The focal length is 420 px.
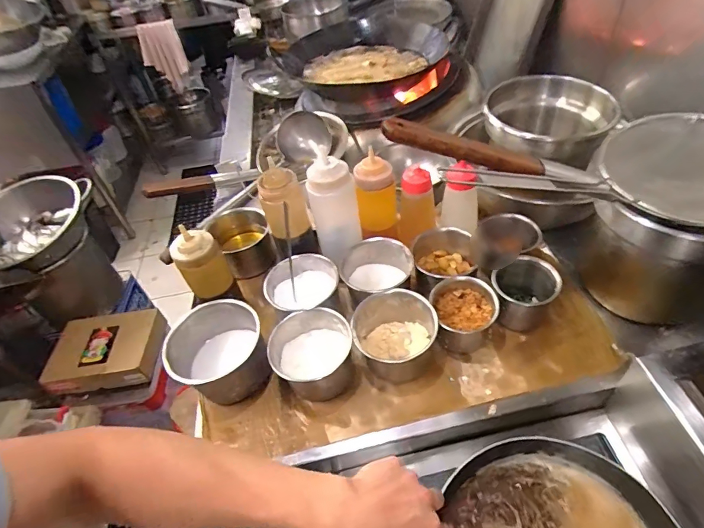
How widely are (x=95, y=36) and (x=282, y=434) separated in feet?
6.738

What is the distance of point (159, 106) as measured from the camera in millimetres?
2241

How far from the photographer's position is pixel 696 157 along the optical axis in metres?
0.587

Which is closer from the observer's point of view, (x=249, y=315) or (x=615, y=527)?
(x=615, y=527)

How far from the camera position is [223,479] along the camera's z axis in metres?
0.354

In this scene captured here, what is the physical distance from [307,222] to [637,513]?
60.7 centimetres

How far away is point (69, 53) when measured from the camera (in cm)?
202.9

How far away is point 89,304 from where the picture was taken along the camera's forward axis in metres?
1.533

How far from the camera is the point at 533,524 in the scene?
1.602 ft

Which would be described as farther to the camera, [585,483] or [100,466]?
[585,483]

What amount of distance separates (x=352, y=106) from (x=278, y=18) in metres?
1.107

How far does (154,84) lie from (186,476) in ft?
7.329

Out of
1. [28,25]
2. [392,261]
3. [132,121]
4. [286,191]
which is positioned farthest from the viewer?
[132,121]

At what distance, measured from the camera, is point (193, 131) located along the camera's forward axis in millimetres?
2306

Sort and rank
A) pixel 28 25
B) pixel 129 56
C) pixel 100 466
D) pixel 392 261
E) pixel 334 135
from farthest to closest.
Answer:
pixel 129 56, pixel 28 25, pixel 334 135, pixel 392 261, pixel 100 466

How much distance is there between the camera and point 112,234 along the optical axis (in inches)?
84.88

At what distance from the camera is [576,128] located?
785mm

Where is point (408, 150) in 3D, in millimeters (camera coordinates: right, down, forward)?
(124, -247, 912)

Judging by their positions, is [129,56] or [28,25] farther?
[129,56]

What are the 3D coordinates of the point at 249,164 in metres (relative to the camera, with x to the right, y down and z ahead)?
(-0.260, -0.256, 1.099)

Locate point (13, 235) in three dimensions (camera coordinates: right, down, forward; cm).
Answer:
(-95.3, -8.0, 125.8)

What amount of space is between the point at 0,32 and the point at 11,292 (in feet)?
2.935

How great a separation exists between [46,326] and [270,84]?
1081 millimetres
